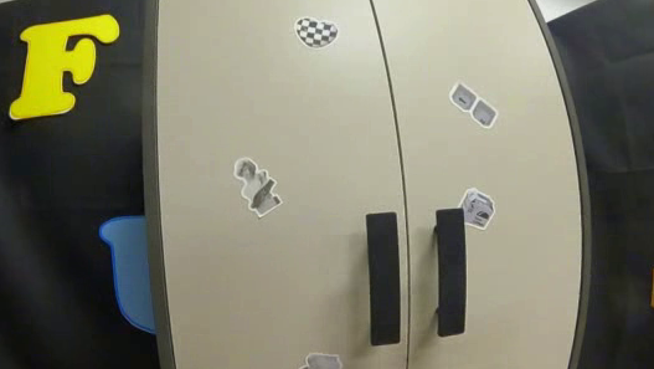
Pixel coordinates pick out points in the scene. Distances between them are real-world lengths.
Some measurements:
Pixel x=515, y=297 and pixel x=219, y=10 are 543 mm apart.
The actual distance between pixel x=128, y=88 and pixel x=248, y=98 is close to 601 mm.
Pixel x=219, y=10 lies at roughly 441 mm from the camera.
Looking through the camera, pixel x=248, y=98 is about 431 mm away.
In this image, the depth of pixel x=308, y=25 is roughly 459 mm.
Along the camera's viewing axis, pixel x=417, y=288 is 420 mm out.
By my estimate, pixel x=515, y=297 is 439 mm from the camera.
